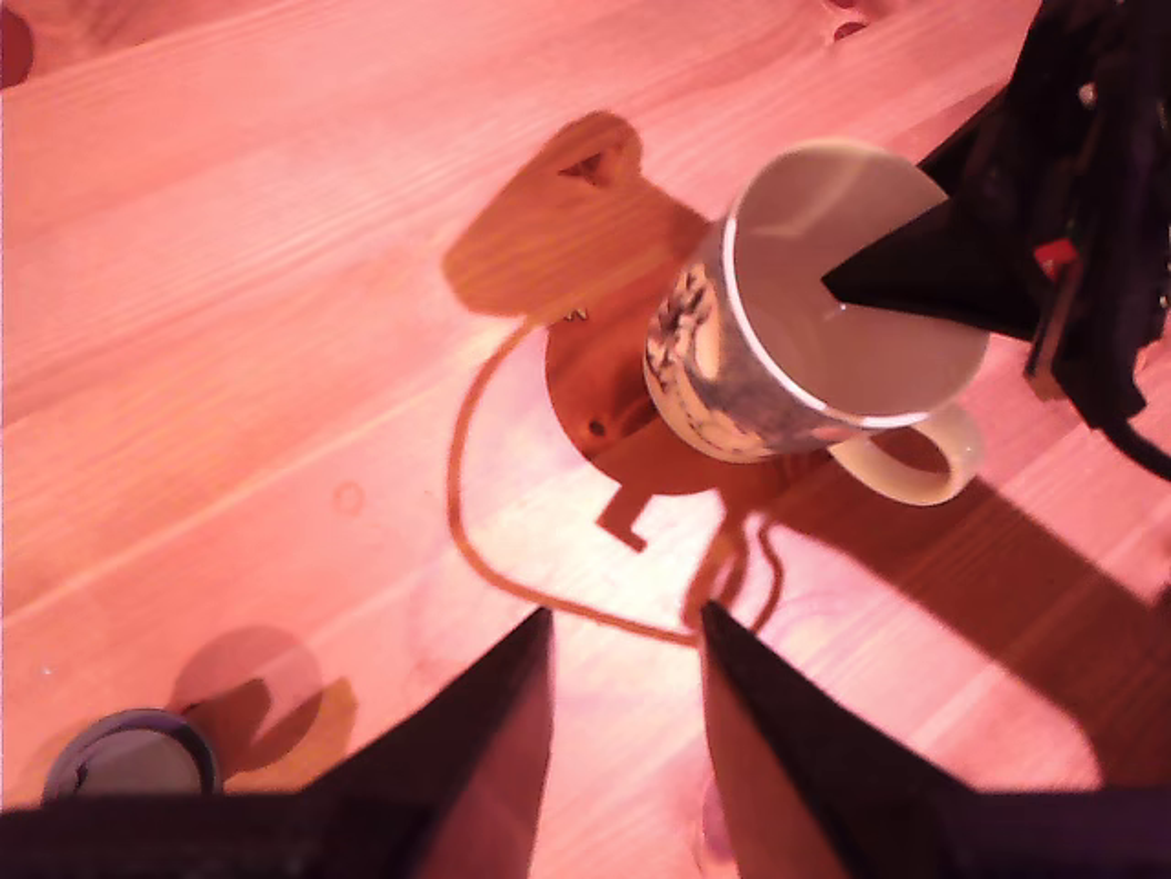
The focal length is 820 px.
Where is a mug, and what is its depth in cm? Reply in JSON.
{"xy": [762, 367], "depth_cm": 20.5}
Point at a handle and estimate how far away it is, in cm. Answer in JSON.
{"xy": [948, 429], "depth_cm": 23.8}
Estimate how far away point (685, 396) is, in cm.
24.5
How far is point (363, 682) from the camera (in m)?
0.24
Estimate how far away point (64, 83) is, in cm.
25.3
